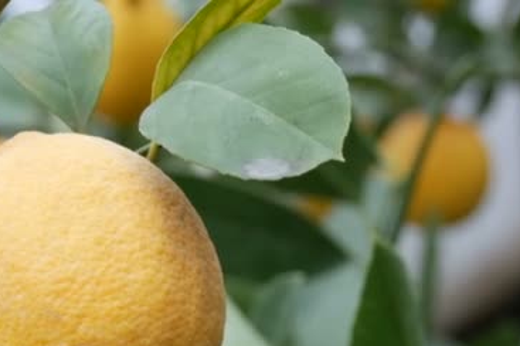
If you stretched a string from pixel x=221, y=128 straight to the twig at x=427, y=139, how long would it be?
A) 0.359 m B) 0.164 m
A

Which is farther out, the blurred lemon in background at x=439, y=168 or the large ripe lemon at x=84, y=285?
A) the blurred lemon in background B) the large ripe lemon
A

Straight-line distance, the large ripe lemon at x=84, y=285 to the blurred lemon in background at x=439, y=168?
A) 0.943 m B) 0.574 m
B

